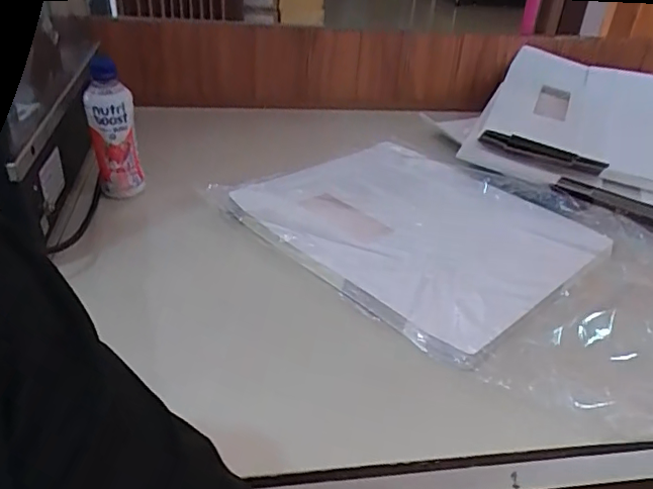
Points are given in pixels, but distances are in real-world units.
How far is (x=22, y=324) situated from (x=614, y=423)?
1.401 ft

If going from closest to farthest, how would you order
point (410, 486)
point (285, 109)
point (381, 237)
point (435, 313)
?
point (410, 486), point (435, 313), point (381, 237), point (285, 109)

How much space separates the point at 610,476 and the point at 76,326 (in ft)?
1.57

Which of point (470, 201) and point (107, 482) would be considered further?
point (470, 201)

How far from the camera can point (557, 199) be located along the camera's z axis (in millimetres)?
759

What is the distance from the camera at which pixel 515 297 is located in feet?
1.91

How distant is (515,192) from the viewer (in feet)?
2.51

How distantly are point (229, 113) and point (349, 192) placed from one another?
0.43 meters

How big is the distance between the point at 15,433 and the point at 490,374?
391 mm

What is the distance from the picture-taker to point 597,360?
53.4 centimetres

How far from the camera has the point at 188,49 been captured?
44.33 inches

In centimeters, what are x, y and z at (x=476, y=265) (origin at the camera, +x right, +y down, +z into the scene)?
(17.1, 2.4, 64.8)

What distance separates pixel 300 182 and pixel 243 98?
0.38 m

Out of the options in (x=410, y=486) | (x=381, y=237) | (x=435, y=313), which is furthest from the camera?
(x=381, y=237)

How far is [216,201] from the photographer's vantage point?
2.433ft

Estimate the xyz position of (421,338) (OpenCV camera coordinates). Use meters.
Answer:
(0.089, 0.089, 0.535)

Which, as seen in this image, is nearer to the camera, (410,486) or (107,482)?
(107,482)

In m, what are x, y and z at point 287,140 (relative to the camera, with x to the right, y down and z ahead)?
(-0.076, -0.203, 1.112)

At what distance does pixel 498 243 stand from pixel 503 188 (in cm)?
13.6

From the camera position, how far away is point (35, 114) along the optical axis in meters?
0.64

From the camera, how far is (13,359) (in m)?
0.22

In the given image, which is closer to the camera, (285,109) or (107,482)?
(107,482)

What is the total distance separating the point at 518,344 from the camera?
1.767 ft
